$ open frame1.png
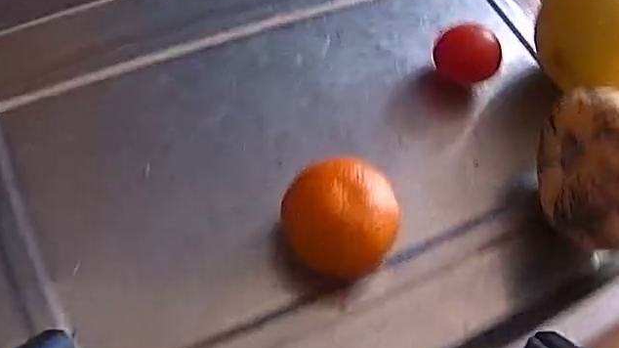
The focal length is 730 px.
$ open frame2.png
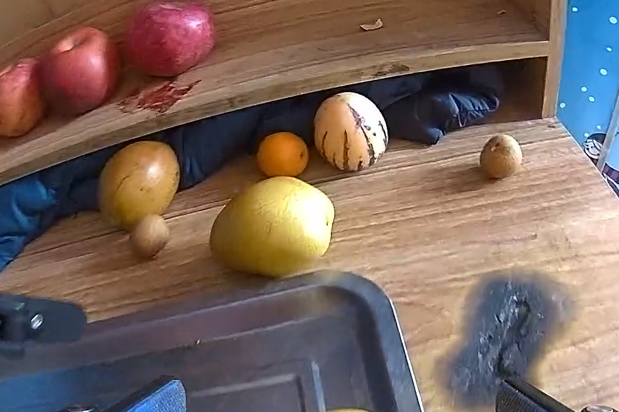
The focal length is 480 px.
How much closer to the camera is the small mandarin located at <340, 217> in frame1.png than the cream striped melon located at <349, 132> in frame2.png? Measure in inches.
4.1
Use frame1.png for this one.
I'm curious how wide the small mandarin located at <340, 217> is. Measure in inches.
1.3
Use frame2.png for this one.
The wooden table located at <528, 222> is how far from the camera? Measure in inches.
10.8
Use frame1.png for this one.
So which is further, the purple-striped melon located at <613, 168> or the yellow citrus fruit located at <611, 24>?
yellow citrus fruit
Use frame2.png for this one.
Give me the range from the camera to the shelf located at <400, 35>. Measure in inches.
12.3
